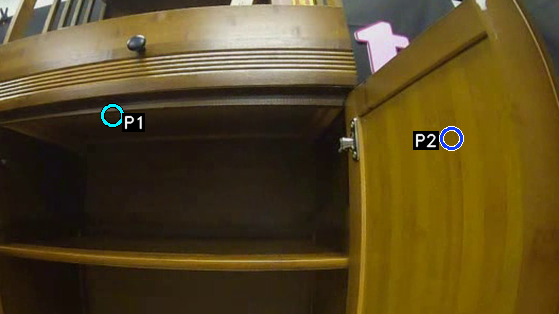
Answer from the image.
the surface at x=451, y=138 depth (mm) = 236
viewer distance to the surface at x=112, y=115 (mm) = 444
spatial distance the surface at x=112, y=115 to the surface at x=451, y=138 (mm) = 425
